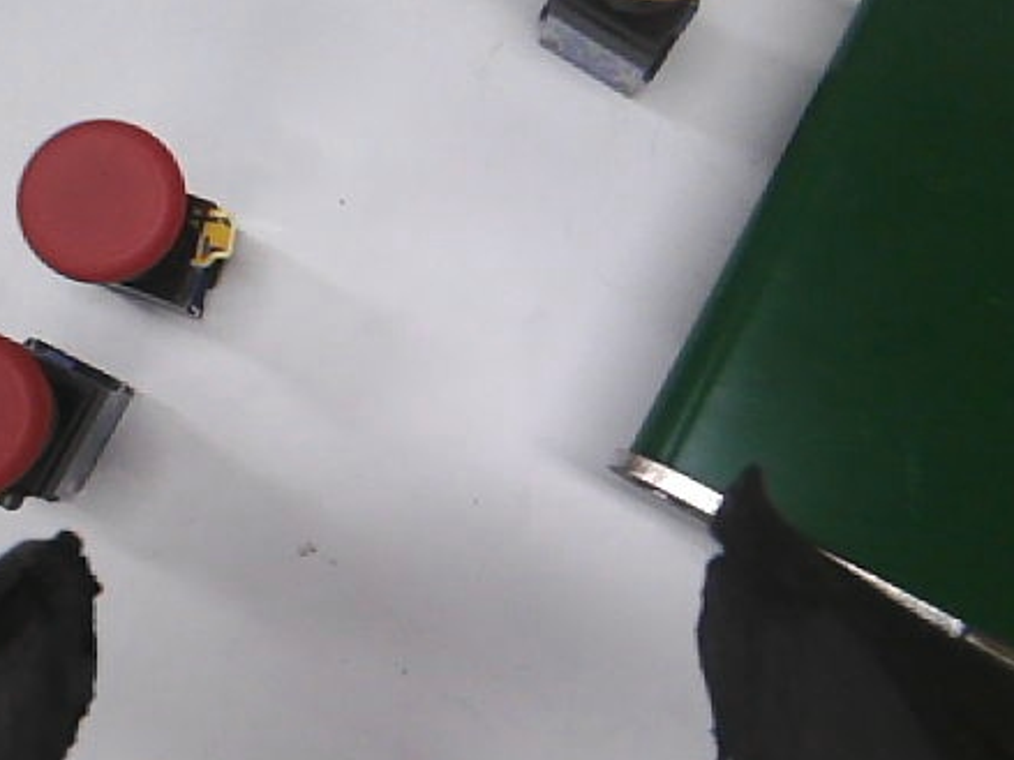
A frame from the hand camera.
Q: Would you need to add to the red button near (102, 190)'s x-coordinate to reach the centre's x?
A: Yes.
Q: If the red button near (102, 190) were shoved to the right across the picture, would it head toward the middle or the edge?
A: The middle.
